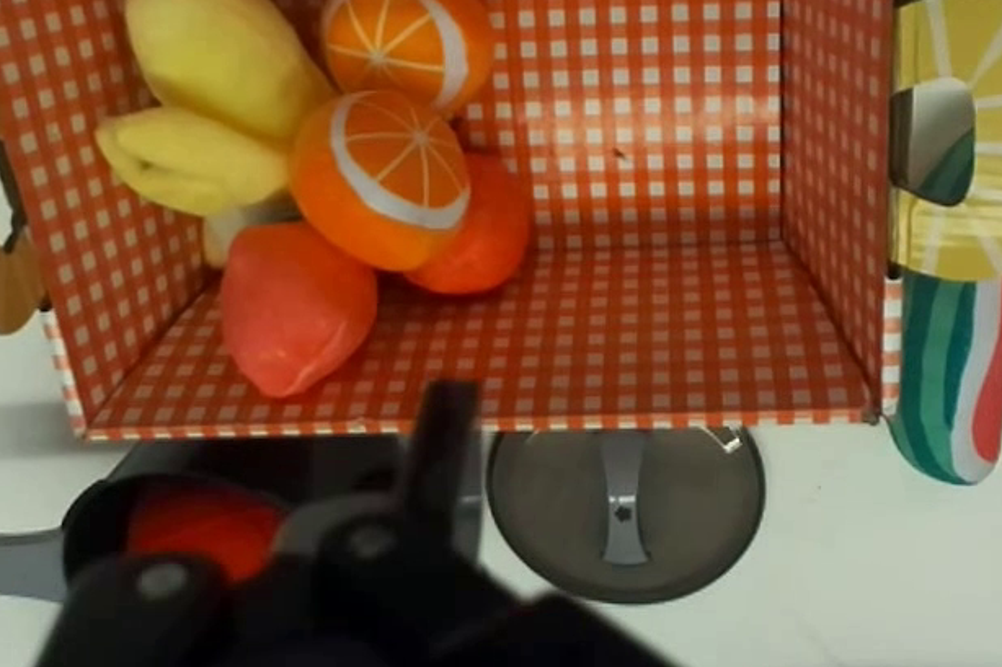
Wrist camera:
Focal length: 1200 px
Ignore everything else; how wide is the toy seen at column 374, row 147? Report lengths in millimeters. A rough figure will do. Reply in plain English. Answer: roughly 55 mm
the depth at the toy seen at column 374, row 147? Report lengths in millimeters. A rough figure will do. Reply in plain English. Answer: About 355 mm from the camera.
